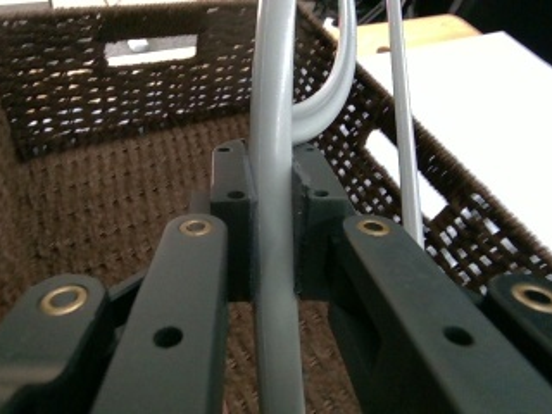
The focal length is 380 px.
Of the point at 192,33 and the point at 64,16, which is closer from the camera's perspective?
the point at 64,16

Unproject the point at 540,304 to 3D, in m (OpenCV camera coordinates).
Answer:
(0.044, 0.016, 0.067)

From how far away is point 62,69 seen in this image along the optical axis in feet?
0.896

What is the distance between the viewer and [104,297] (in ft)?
0.202

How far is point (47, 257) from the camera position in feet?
0.831

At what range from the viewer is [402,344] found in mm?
57

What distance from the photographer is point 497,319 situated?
0.218 ft

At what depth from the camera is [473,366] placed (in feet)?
0.167

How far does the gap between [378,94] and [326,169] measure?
208 mm

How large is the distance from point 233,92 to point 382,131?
169mm

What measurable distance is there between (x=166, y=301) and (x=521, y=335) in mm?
56

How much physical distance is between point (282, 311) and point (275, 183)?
0.032m

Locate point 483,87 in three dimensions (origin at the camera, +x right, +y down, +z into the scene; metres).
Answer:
(0.305, -0.178, 0.581)

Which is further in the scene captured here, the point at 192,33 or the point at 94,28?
the point at 192,33

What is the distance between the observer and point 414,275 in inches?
2.69

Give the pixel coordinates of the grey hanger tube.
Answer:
[273,78]

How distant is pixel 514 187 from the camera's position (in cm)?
45.3

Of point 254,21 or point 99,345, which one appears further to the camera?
point 254,21
